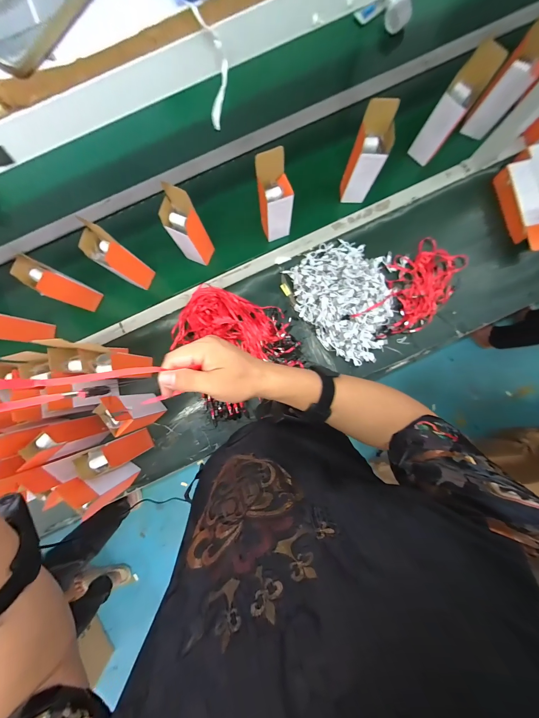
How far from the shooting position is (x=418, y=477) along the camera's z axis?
11.53 inches

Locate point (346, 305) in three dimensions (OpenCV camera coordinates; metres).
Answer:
(0.204, -0.143, 0.724)

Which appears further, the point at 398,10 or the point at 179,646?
the point at 398,10

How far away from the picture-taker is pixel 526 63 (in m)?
0.644

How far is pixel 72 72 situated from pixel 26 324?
640 millimetres

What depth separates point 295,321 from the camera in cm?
76.2

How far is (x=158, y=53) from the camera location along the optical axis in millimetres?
258

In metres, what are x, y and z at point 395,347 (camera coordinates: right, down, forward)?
(0.345, -0.032, 0.750)

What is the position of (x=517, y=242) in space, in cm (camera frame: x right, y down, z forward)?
(67.5, -31.6, 74.2)

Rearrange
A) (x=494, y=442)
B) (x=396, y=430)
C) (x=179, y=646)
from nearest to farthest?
1. (x=179, y=646)
2. (x=396, y=430)
3. (x=494, y=442)

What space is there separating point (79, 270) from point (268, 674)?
959mm

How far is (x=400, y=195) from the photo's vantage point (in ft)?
2.586

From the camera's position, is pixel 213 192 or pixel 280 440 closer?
pixel 280 440

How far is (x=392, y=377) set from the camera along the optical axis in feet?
5.302

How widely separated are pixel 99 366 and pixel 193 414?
0.267m

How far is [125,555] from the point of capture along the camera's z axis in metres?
1.412

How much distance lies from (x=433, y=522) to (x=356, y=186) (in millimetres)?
785

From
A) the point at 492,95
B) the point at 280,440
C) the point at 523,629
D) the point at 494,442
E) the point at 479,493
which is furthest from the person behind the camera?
the point at 494,442

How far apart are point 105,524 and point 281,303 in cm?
120.1

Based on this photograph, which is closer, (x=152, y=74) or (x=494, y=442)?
(x=152, y=74)

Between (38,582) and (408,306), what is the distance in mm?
856

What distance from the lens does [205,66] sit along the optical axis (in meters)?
0.281

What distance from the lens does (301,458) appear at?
36.9 centimetres
